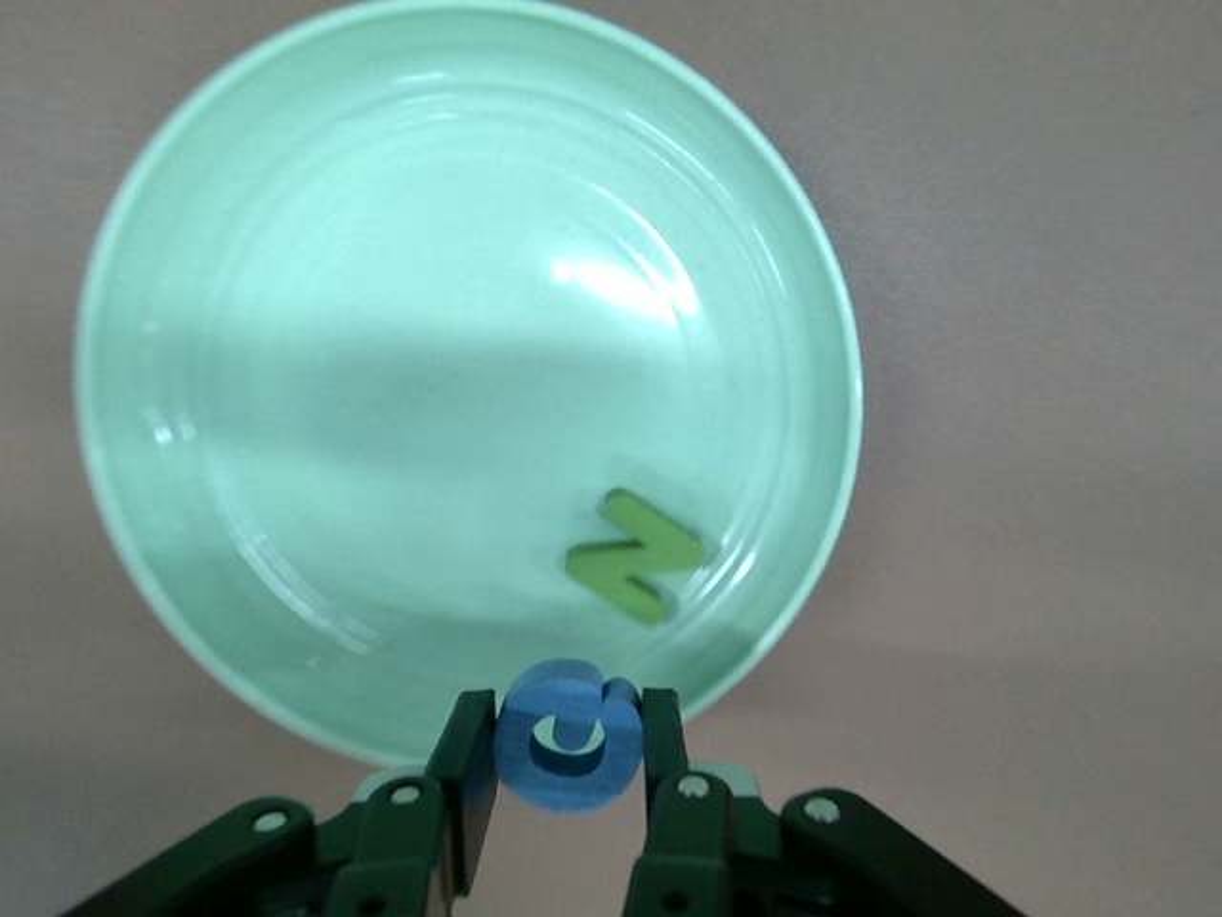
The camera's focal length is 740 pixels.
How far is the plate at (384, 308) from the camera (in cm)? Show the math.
Real size ≈ 19.9 cm
Opposite edges: (79, 434), (851, 305)
Size in the image = √((851 − 79)² + (434 − 305)²) = 783 px
Depth = focal length × real size / size in the image = 740 × 19.9 / 783 = 18.8 cm
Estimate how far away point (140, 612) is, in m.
0.223
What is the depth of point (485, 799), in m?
0.145
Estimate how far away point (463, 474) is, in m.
0.211
